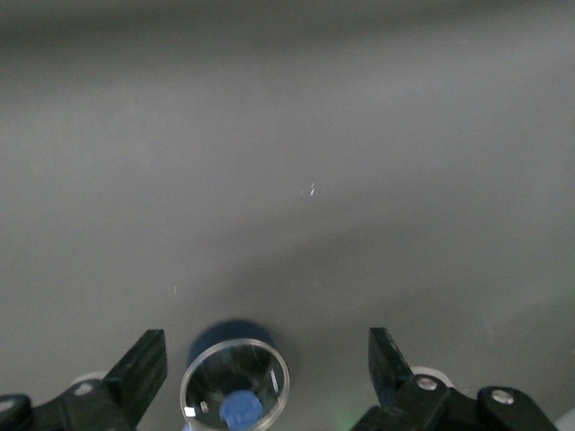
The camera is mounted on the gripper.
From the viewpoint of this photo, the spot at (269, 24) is 0.553 m away.
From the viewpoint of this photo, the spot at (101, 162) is 0.521 m away.
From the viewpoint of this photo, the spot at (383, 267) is 0.677 m away.
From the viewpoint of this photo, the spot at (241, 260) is 0.601 m away.
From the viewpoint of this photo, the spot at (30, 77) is 0.483 m away.
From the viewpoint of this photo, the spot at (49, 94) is 0.491 m away.
